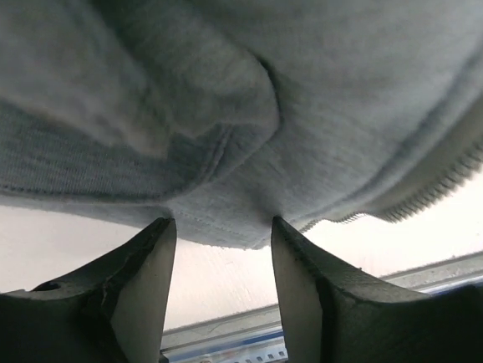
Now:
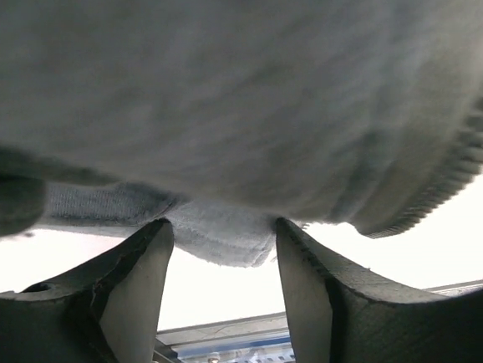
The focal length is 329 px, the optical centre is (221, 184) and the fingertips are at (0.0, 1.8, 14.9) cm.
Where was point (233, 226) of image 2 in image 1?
[239, 216]
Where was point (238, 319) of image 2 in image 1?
[233, 314]
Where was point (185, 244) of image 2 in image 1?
[191, 233]
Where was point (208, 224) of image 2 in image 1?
[215, 213]
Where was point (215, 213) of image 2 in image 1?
[223, 204]
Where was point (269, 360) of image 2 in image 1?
[258, 359]
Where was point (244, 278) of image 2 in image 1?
[245, 266]
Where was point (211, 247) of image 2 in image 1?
[216, 234]
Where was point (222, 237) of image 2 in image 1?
[227, 226]
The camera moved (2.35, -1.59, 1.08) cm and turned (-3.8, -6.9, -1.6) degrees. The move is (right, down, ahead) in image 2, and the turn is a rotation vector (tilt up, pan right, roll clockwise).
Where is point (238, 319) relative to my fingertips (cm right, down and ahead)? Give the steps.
Same point in image 1: (233, 314)
Lens distortion: small
With the camera's turn undone = (233, 314) rotated by (3.8, 6.9, 1.6) degrees = (269, 291)
Disparity in x = 269 - 238 = 31 px
Pixels from centre = 269 - 221 = 48 px
Depth = (focal length × move right - pixels from centre × move ahead) / disparity = (329 × 2.35 - 48 × 1.08) / 31 = (773.15 - 51.84) / 31 = 721.31 / 31 = 23.3 cm
Right of the camera = (x - centre x) × depth / focal length = (238 - 221) × 23.3 / 329 = 1.2 cm
Down from the camera = (y - centre y) × depth / focal length = (319 - 184) × 23.3 / 329 = 9.6 cm
From the fingertips = (right, down, depth) - fingertips = (1.2, 9.6, 23.3) - (0.0, 1.8, 14.9) = (1.2, 7.8, 8.4) cm
Is that point where the fingertips would close? no
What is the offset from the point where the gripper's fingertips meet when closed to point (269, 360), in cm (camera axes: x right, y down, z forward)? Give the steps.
Same point in image 1: (258, 359)
Lens distortion: small
With the camera's turn undone = (258, 359) rotated by (3.8, 6.9, 1.6) degrees = (292, 337)
Disparity in x = 292 - 269 = 23 px
Pixels from centre = 292 - 221 = 71 px
Depth = (focal length × move right - pixels from centre × move ahead) / disparity = (329 × 2.35 - 71 × 1.08) / 23 = (773.15 - 76.68) / 23 = 696.47 / 23 = 30.3 cm
Right of the camera ≈ 4.4 cm
Down from the camera ≈ 16.4 cm
From the fingertips = (right, down, depth) - fingertips = (4.4, 16.4, 30.3) - (0.0, 1.8, 14.9) = (4.4, 14.6, 15.4) cm
Is that point where the fingertips would close? no
